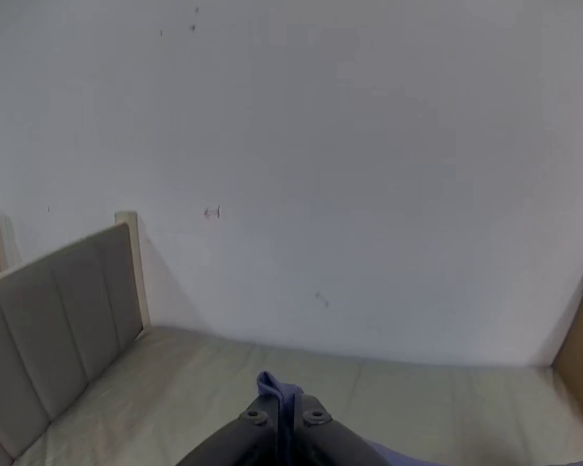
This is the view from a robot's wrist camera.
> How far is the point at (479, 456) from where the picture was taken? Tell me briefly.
Estimated at 46.3 centimetres.
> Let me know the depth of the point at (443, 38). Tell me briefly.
About 61.7 centimetres from the camera.
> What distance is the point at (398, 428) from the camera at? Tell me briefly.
Depth: 57.1 centimetres.
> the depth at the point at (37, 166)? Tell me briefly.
Estimated at 89.0 centimetres.
